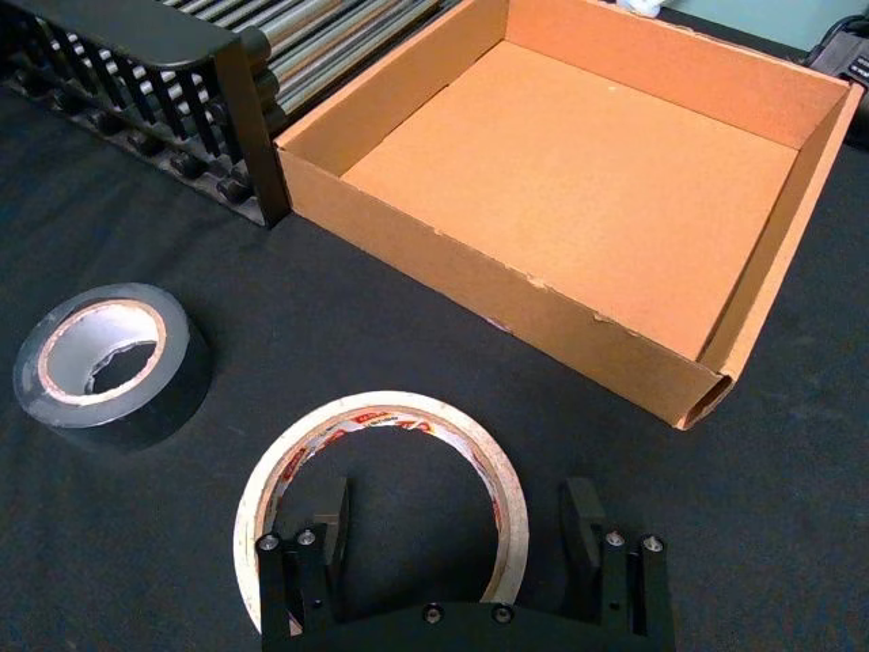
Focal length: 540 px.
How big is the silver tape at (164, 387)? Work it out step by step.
Physical size ≈ 6.4 cm
Edge pixels: (63, 301), (158, 439)
Size in pixels = √((158 − 63)² + (439 − 301)²) = 168 px
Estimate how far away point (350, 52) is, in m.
0.251
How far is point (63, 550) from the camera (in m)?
0.172
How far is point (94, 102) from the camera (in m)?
0.278
